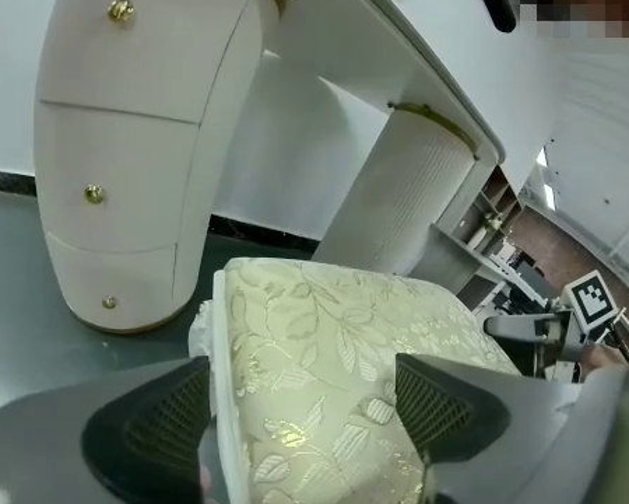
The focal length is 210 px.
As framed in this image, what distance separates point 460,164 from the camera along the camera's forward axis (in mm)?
490

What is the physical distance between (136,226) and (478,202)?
1833 mm

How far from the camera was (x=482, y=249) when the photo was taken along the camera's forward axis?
1.649 meters

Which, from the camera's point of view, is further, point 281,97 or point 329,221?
point 329,221

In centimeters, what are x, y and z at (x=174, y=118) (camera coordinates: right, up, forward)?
(-18.4, 17.9, 22.1)

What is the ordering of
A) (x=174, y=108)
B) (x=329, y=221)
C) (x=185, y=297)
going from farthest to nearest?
(x=329, y=221)
(x=185, y=297)
(x=174, y=108)

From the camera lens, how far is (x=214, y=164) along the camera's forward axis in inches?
13.16

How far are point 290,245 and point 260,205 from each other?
26.1cm

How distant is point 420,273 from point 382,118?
40.93 inches

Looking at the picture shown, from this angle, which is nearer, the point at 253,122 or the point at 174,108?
the point at 174,108

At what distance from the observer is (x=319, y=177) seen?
86.9 cm

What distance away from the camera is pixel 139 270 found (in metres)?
0.304

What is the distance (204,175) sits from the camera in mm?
327

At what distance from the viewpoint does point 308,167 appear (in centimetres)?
83.0

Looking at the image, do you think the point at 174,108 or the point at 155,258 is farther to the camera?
the point at 155,258

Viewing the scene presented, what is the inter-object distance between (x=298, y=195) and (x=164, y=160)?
0.669 metres

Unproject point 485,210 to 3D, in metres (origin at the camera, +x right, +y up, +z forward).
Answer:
(1.338, 0.325, 1.399)

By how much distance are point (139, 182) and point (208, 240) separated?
622mm

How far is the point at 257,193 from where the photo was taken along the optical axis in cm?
82.9

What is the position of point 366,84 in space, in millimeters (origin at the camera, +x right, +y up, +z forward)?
(154, 476, 508)

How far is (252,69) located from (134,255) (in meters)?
0.370

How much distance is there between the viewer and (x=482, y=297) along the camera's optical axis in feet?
4.852

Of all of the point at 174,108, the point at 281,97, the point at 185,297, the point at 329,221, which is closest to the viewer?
the point at 174,108
